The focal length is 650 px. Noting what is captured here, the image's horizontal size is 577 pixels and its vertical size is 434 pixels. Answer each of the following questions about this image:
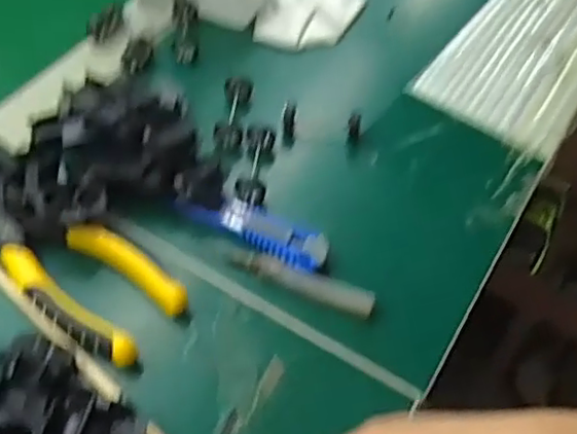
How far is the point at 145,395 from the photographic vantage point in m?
0.341

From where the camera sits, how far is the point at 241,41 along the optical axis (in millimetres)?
508

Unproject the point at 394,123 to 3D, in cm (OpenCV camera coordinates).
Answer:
(7.4, -6.5, 45.7)

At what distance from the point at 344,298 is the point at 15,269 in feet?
0.601

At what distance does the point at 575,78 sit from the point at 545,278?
23.0 cm

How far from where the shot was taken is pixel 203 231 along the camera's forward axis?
393 millimetres

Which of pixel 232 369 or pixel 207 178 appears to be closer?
pixel 232 369

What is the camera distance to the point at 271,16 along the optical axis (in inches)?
20.34

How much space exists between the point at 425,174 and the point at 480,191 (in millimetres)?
37

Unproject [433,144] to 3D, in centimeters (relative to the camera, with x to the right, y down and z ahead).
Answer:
(9.9, -5.0, 44.5)

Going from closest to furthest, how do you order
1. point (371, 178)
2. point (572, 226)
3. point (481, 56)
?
point (371, 178), point (481, 56), point (572, 226)

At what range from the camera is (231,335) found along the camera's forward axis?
362 millimetres

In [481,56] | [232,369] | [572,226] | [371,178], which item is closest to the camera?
[232,369]

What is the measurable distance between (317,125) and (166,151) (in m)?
0.619

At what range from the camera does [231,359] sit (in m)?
0.353

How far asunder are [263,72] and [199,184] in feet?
0.526

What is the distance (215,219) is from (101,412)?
5.13 inches

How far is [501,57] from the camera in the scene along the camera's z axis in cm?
49.4

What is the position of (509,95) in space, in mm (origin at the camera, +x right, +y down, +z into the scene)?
(161, -89, 472)

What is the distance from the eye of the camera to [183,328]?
1.205ft

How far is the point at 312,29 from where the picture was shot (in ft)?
1.665

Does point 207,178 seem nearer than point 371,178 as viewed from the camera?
Yes

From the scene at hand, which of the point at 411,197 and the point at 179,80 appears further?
the point at 179,80
